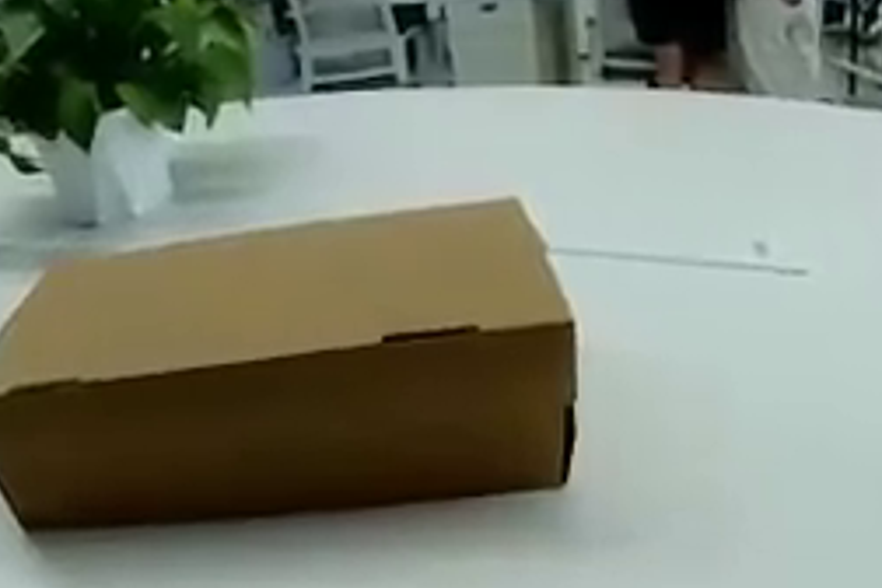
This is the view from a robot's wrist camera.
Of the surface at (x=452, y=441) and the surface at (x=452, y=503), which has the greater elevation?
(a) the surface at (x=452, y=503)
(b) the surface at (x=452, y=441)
b
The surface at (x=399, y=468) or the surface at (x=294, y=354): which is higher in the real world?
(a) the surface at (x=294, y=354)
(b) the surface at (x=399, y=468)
a
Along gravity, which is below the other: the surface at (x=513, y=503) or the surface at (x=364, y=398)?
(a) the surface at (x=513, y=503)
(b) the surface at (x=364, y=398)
a
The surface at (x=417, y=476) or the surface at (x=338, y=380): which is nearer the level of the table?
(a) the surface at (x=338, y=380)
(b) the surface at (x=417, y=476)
b
